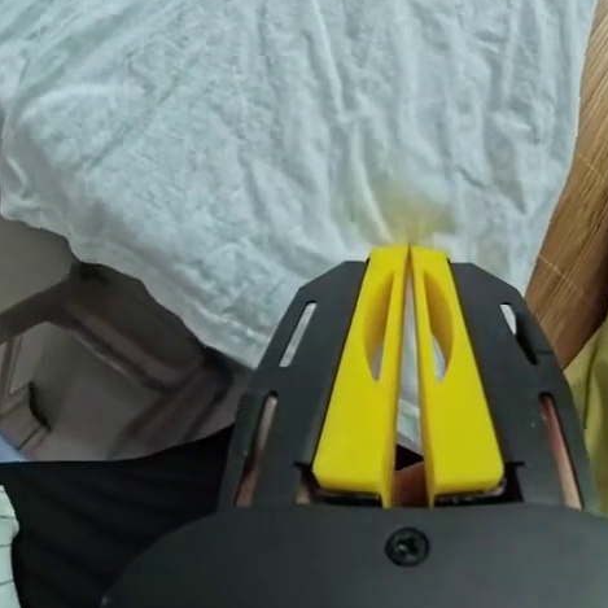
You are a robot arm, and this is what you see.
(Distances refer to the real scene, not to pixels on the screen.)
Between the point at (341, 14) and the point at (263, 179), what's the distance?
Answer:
About 3.7 inches.
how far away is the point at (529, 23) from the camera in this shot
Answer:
About 5.5 inches.
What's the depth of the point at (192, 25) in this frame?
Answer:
About 5.7 inches.
